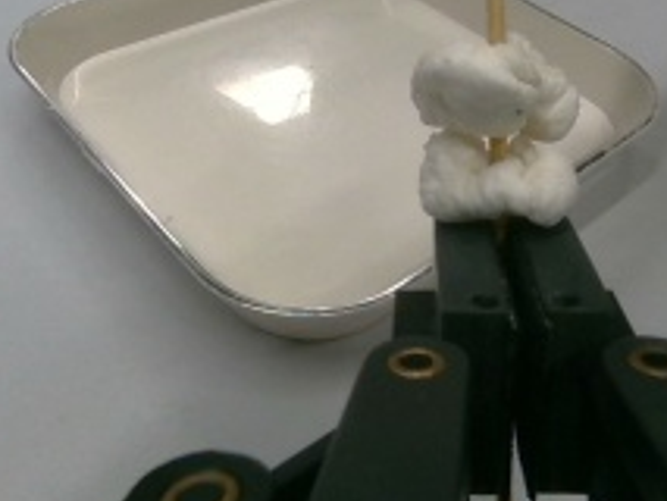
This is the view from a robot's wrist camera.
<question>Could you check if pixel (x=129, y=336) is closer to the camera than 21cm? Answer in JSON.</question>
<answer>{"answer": true}</answer>
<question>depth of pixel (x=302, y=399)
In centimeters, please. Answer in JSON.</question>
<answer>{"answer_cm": 14.5}</answer>
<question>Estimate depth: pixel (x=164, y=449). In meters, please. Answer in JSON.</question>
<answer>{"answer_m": 0.138}</answer>
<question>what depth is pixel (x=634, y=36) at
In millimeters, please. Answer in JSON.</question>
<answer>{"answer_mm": 251}</answer>
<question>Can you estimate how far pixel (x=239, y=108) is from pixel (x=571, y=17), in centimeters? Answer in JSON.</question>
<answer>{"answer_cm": 14.3}</answer>
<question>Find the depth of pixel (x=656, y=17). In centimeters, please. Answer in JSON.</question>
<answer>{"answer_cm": 26.2}</answer>
